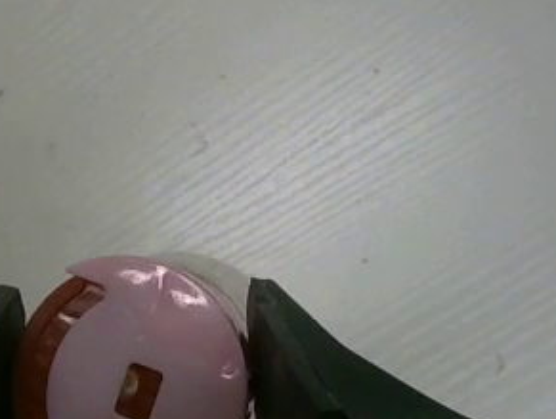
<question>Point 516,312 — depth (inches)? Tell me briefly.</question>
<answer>It's 9.6 inches away.</answer>
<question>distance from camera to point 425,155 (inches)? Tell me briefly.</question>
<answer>It's about 9.9 inches away.</answer>
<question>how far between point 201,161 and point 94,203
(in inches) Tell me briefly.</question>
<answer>That's roughly 1.5 inches.</answer>
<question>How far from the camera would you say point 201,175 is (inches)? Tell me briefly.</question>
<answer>I'd say 9.8 inches.</answer>
